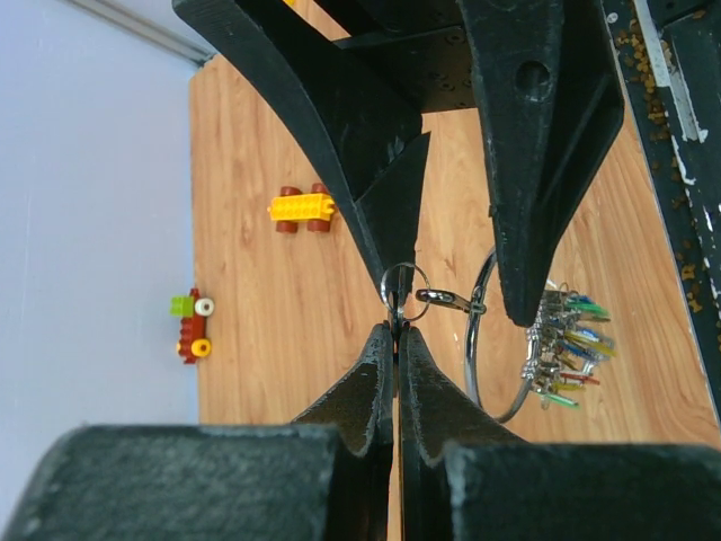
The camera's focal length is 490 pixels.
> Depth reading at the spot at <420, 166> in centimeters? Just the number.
18.7
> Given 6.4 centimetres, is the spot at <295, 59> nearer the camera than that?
no
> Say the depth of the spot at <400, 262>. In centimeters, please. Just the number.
17.4
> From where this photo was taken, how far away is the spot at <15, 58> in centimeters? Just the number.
74.7
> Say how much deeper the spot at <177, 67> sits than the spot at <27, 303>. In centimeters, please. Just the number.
26.8
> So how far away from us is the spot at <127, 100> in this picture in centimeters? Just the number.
86.0
